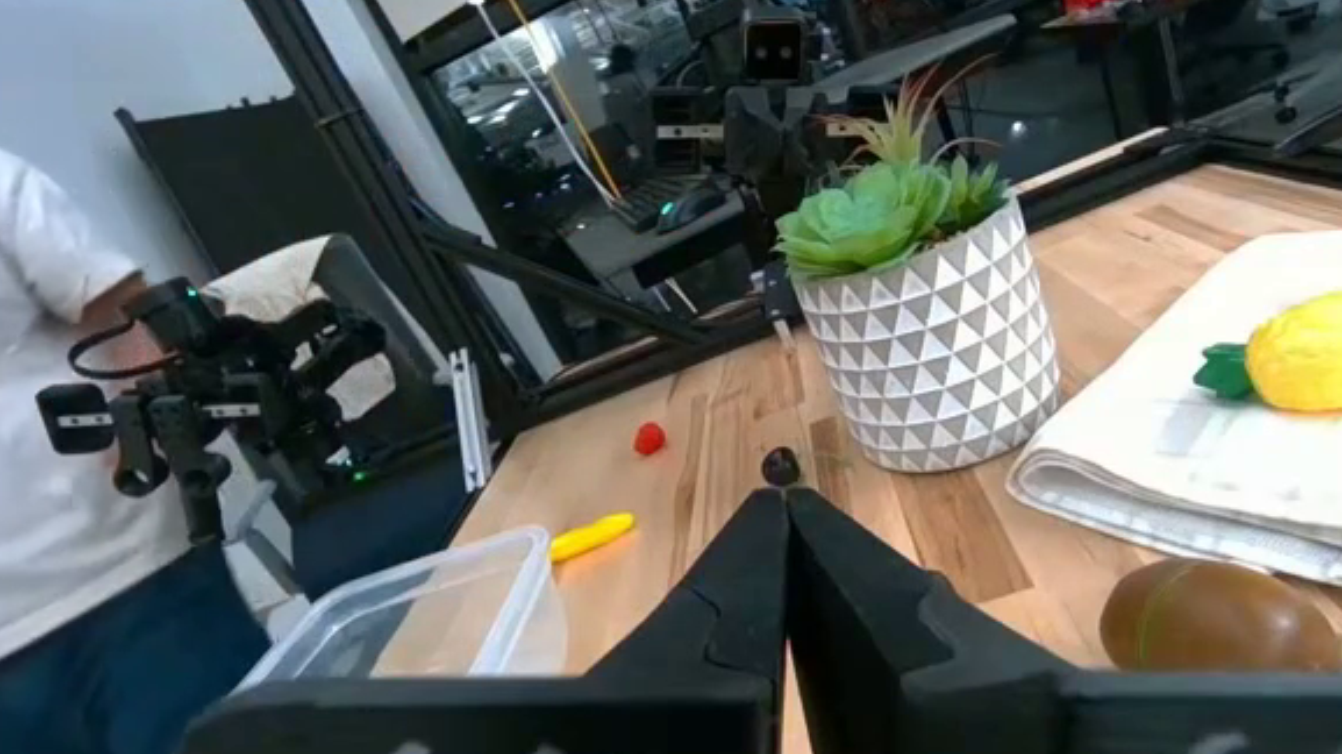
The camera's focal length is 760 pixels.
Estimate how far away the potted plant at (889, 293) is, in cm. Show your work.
Real size ~ 12.2 cm
Edges: (809, 325), (1026, 239)
Size in pixels = sqrt((1026 - 809)**2 + (325 - 239)**2) = 233 px
Distance from the camera = focal length * real size / size in pixels = 760 * 12.2 / 233 = 39.8 cm
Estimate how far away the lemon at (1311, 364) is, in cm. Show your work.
Real size ~ 4.3 cm
Edges: (1292, 308), (1326, 409)
Size in pixels = sqrt((1326 - 1292)**2 + (409 - 308)**2) = 107 px
Distance from the camera = focal length * real size / size in pixels = 760 * 4.3 / 107 = 30.5 cm
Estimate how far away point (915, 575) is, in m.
0.077
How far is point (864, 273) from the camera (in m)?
0.383
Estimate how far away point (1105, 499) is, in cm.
33.8
